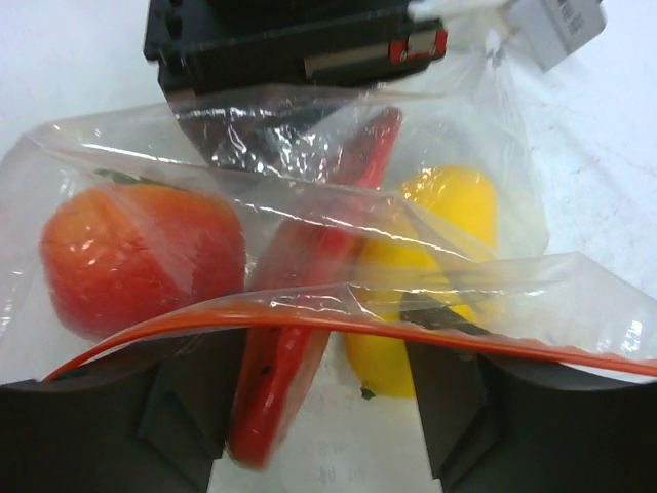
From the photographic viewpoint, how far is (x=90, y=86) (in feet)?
0.797

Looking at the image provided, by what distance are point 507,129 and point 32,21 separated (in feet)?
1.037

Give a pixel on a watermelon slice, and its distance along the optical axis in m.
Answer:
[274,388], 0.118 m

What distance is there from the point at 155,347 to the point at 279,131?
0.099 meters

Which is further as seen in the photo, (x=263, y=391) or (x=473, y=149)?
(x=473, y=149)

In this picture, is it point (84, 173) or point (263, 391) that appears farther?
point (84, 173)

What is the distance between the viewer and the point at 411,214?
16.4cm

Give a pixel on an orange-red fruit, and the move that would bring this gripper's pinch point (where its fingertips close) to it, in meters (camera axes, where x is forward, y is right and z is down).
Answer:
[139, 258], offset (-0.015, -0.059, -0.014)

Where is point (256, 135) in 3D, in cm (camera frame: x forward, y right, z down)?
(16.0, -2.8, -4.4)

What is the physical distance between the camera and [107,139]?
218mm

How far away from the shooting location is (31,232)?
0.196 metres

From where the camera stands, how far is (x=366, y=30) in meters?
0.127

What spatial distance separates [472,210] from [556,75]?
193 mm

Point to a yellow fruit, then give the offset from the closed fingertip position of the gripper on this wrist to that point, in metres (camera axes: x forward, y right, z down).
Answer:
(436, 236), offset (0.016, 0.048, -0.022)

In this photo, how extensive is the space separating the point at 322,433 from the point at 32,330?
0.142 m

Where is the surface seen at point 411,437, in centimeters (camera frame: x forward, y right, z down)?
(18.5, 3.9, 8.8)

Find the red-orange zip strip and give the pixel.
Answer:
(339, 326)

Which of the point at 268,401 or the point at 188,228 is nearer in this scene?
the point at 268,401

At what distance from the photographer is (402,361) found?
0.149 metres

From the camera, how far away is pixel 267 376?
11.8cm

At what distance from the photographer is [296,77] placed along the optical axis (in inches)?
5.46
